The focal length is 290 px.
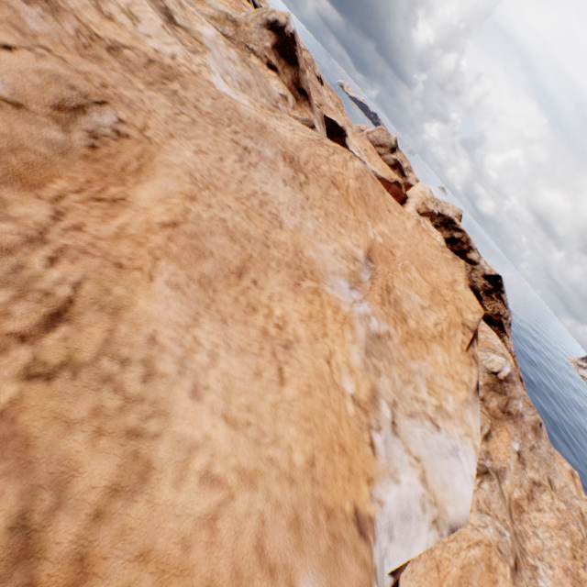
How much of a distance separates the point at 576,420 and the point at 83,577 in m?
105

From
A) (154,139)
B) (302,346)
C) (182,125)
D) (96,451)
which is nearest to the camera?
(96,451)

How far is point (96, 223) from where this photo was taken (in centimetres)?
367

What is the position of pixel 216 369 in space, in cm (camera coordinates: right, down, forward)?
(-81, 80, 310)

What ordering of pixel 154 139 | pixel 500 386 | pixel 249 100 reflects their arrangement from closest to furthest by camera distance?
pixel 154 139 < pixel 249 100 < pixel 500 386

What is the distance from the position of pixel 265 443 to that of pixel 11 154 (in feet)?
14.7

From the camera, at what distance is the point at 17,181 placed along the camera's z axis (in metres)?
3.44

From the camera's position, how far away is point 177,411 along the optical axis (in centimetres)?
245

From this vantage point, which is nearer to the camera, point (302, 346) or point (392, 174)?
point (302, 346)

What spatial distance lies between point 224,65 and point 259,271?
8.05 metres

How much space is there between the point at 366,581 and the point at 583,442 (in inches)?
3674

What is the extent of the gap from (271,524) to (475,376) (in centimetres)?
680

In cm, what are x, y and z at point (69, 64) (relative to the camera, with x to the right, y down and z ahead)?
(-351, -358, 459)

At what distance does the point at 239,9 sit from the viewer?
1936 centimetres

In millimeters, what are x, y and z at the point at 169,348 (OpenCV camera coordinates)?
(-1235, 542, 2916)

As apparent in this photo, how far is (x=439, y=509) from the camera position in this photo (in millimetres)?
4184

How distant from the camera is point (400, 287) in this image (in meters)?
7.37

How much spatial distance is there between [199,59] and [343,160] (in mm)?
4635

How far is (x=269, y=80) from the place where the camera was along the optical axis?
15945 millimetres

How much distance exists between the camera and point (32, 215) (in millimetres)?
3203

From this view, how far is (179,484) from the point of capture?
6.85 feet

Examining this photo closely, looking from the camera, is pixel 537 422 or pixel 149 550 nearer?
pixel 149 550

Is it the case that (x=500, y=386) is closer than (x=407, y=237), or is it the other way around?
(x=407, y=237)
